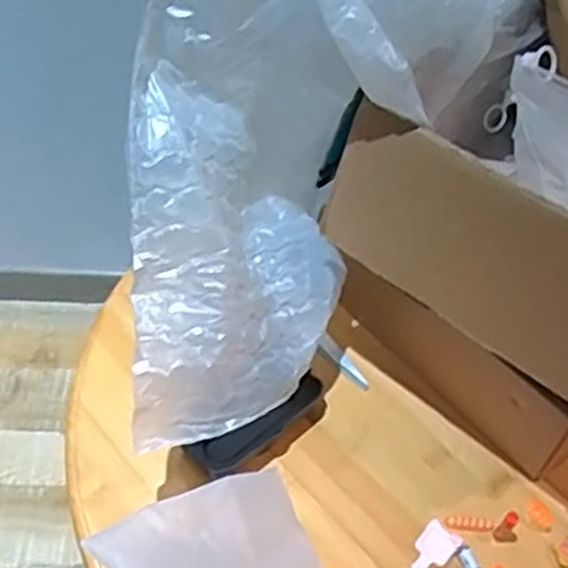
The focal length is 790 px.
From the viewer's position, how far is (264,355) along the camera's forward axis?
1.741 ft

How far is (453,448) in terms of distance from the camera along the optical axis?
0.599 meters

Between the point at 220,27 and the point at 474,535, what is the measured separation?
38.5 centimetres

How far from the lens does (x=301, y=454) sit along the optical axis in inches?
22.92

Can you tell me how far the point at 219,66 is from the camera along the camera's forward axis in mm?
528

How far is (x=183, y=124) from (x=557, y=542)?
37.8 cm

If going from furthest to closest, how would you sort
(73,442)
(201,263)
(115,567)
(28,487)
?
(28,487), (73,442), (201,263), (115,567)

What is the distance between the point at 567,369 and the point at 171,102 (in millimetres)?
293

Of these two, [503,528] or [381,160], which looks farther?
[503,528]

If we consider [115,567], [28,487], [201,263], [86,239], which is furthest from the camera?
[86,239]

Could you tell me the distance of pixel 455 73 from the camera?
54.9 cm

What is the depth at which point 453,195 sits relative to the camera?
1.549 ft

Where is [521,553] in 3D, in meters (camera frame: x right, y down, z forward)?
(0.162, 0.184, 0.545)

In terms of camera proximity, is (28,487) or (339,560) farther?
(28,487)

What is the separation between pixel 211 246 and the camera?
0.499 metres

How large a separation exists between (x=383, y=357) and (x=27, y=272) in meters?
0.752

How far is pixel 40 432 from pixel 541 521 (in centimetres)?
78.0

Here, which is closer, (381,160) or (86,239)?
(381,160)

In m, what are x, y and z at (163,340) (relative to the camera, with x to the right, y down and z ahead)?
(-0.075, 0.035, 0.495)

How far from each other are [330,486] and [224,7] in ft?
1.103

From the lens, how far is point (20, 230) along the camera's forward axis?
1174 millimetres

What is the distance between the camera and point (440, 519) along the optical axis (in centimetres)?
55.2

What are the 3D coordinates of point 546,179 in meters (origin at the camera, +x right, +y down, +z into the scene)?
(0.160, -0.064, 0.478)
